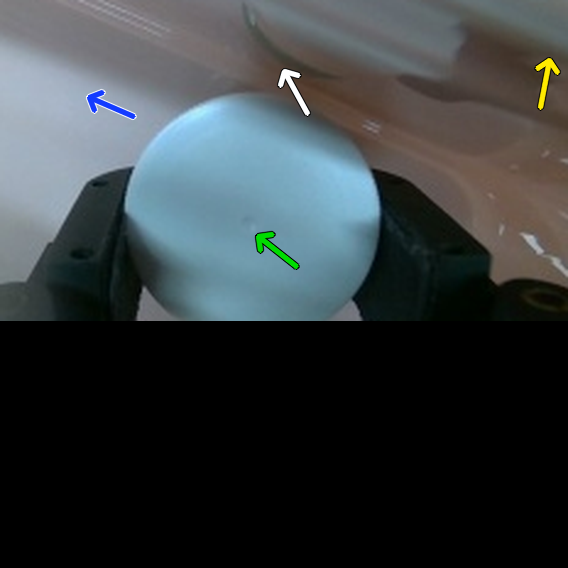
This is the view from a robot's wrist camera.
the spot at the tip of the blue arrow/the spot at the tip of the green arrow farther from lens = the spot at the tip of the blue arrow
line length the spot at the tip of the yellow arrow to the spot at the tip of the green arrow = 96 millimeters
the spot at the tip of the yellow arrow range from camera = 140 millimeters
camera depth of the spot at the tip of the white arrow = 148 millimeters
